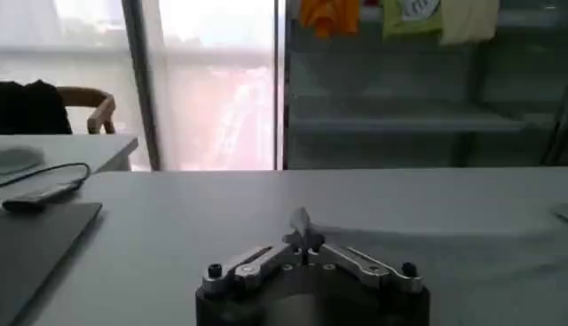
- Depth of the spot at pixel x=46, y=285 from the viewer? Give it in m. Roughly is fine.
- 0.3 m
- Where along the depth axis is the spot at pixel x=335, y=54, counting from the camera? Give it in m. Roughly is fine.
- 1.3 m
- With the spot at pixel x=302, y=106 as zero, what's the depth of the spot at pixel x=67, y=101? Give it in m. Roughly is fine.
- 0.2 m
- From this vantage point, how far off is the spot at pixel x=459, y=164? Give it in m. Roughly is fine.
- 1.5 m
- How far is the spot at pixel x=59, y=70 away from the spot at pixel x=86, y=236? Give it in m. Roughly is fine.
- 1.6 m
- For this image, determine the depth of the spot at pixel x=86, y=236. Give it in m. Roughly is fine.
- 0.3 m
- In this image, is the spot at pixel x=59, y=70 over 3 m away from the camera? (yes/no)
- no
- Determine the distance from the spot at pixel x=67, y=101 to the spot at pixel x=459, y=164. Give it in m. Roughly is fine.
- 2.0 m
